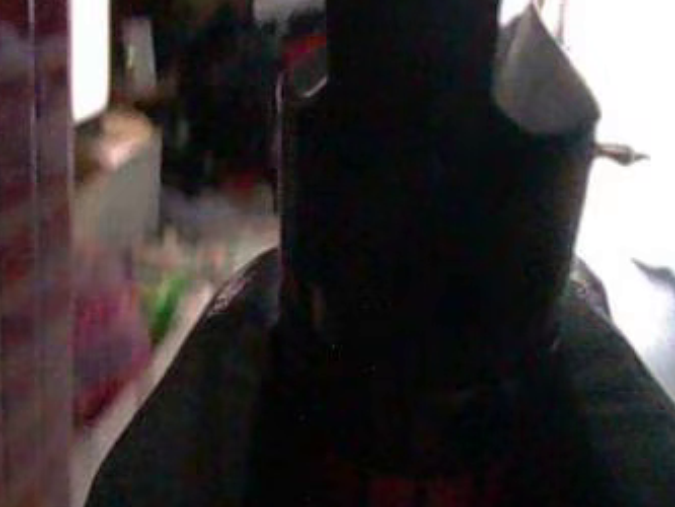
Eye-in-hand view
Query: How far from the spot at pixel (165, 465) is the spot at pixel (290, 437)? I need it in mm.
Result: 13 millimeters
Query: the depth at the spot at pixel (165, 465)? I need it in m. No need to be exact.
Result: 0.06 meters
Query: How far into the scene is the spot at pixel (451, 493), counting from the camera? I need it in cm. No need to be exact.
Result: 7 centimeters
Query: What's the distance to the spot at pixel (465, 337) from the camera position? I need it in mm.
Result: 63 millimeters
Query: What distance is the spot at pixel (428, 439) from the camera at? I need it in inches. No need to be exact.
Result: 3 inches
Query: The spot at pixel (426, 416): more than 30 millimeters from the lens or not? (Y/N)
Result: Y
